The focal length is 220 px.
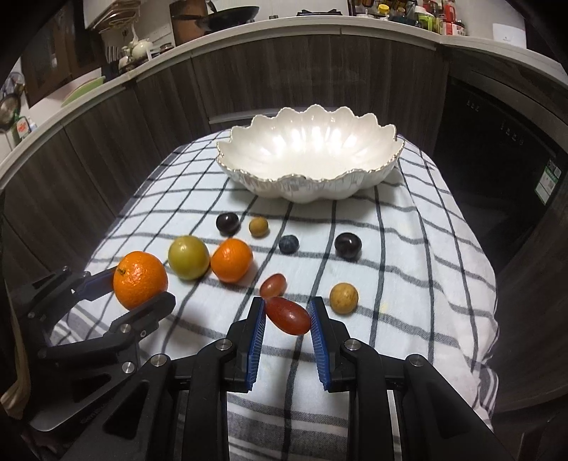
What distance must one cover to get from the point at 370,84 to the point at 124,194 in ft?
3.803

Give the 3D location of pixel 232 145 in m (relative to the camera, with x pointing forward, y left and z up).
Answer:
(0.335, 0.091, 0.167)

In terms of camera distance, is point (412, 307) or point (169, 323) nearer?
point (412, 307)

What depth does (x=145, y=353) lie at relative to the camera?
0.171 meters

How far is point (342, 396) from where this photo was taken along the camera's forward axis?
5.37 inches

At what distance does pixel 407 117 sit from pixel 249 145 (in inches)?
27.83

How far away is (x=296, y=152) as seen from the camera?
14.85 inches

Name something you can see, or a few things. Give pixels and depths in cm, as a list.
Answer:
- green fruit [188, 257]: 20.7 cm
- blueberry [288, 244]: 23.4 cm
- red grape [288, 315]: 10.3 cm
- white scalloped bowl [231, 149]: 32.8 cm

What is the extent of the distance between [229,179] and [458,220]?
1.189 ft

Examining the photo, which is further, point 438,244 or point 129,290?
point 438,244

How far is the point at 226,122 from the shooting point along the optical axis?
0.835 m

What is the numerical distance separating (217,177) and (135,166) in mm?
846

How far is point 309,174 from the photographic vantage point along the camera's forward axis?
32.5 centimetres

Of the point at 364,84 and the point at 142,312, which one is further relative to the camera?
the point at 364,84

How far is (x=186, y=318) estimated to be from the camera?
19.7 centimetres

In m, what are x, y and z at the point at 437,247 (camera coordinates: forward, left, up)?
(0.208, -0.172, -0.003)

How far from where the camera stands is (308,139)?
395 mm

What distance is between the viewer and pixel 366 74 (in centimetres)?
57.7
